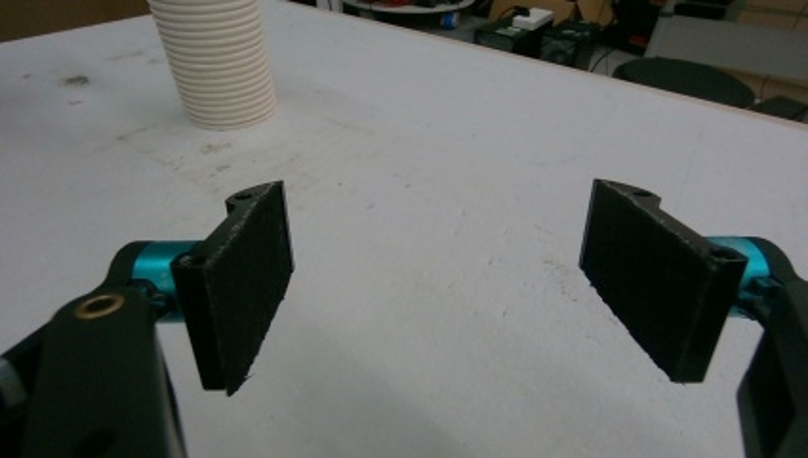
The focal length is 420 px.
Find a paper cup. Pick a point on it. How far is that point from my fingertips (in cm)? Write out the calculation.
Where the fingertips would meet: pixel (436, 252), depth ≈ 11.2 cm
Paper cup: pixel (212, 29), depth ≈ 27.9 cm
Ahead = object depth - fingertip depth = 27.9 - 11.2 = 16.7 cm
Right of the fingertips ≈ -13.8 cm
Down from the fingertips ≈ -14.1 cm
Straight-line distance = √(ahead² + right² + down²) = √(16.7² + (-13.8)² + (-14.1)²) = 25.8 cm
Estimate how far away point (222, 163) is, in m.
0.28
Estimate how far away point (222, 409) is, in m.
0.16
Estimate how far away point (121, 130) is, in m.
0.32
